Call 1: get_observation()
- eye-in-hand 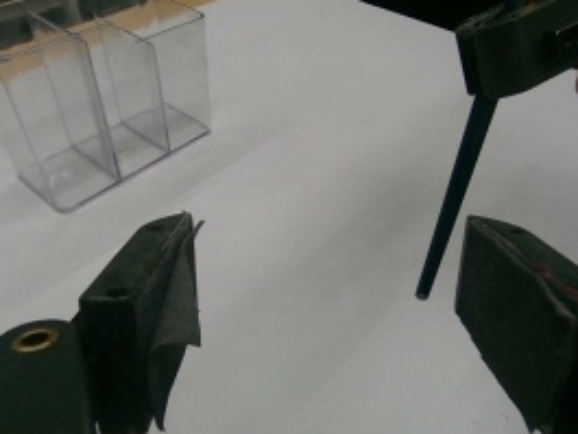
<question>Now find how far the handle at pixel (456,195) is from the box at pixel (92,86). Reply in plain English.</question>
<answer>Somewhere around 20.0 centimetres.</answer>
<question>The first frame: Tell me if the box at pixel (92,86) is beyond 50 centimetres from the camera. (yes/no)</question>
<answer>No</answer>
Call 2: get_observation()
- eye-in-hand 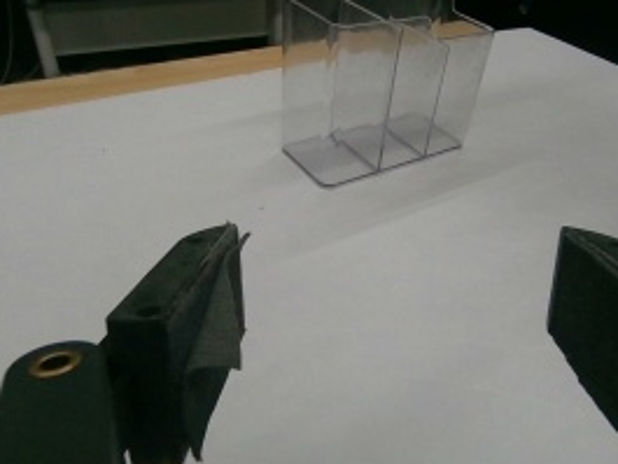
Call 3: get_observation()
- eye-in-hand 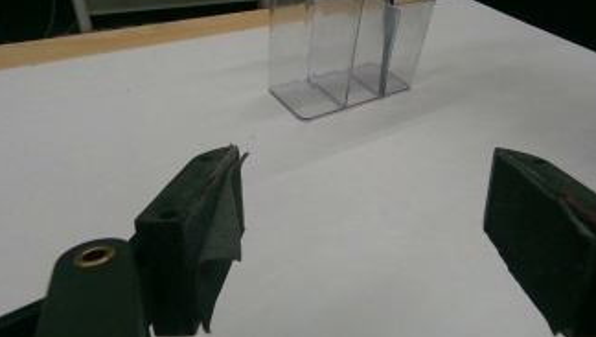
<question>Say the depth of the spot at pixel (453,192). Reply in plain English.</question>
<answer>Depth: 27.0 centimetres.</answer>
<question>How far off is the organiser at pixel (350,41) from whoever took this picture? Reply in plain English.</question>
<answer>Maybe 29.4 centimetres.</answer>
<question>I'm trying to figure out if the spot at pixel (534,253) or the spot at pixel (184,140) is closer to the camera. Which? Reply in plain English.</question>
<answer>The spot at pixel (534,253), I think.</answer>
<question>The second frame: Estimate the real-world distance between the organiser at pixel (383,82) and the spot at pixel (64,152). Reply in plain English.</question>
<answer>Roughly 20.8 centimetres.</answer>
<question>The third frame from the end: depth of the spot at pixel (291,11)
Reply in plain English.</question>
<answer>Roughly 53.1 centimetres.</answer>
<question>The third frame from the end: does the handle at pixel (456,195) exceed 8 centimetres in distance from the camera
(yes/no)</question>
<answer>Yes</answer>
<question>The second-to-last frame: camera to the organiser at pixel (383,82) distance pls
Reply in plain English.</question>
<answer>Looks like 29.2 centimetres.</answer>
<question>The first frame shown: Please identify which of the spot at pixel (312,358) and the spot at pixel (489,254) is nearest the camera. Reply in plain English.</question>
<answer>Looks like the spot at pixel (489,254).</answer>
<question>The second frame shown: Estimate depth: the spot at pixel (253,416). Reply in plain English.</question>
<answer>Somewhere near 19.9 centimetres.</answer>
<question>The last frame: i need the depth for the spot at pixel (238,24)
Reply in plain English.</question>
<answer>It's 50.8 centimetres away.</answer>
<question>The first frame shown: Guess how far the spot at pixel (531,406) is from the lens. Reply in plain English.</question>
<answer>7.4 centimetres, roughly.</answer>
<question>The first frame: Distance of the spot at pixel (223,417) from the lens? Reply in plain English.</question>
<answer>It's 20.5 centimetres away.</answer>
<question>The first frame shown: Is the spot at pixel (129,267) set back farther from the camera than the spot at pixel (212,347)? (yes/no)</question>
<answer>No</answer>
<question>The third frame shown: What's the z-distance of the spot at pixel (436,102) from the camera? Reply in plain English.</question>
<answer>I'd say 36.2 centimetres.</answer>
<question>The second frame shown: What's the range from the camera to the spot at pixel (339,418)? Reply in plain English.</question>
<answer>Close to 20.0 centimetres.</answer>
